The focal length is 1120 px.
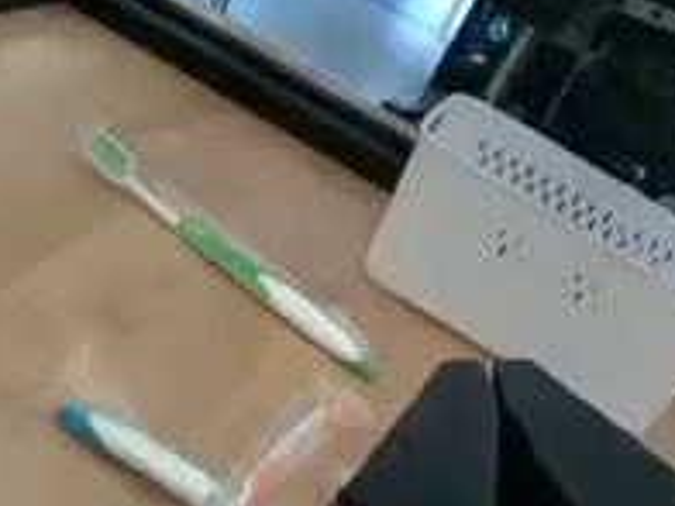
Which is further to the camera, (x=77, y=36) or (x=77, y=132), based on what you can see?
(x=77, y=36)

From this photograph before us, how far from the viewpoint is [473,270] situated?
0.568 meters

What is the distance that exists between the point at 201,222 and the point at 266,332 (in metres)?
0.084

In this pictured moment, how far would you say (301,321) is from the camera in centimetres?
51.0

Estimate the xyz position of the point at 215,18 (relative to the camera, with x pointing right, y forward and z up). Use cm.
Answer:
(-9.4, 85.9, 18.1)

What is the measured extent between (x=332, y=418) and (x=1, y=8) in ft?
1.180

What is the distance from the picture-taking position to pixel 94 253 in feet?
1.576

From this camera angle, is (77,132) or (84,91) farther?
(84,91)

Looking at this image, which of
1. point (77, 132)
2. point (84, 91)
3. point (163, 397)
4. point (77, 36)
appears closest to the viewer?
point (163, 397)

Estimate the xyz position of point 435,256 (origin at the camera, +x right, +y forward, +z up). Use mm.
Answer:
(51, 576, -1)

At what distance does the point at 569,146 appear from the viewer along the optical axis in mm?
715

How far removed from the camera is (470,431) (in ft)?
0.289

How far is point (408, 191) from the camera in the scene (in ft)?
1.879

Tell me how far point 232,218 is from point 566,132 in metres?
0.249

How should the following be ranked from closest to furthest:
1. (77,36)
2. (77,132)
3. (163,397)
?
(163,397) < (77,132) < (77,36)

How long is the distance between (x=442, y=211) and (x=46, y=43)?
0.269 m

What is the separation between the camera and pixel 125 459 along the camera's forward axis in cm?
37.1

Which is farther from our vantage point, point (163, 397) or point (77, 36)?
point (77, 36)

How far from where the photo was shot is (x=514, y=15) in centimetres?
58.3

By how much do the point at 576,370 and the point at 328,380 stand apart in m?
0.144

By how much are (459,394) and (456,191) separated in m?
0.468

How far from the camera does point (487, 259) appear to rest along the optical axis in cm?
56.3

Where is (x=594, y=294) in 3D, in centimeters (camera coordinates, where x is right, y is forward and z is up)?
(12.6, 54.3, -2.0)
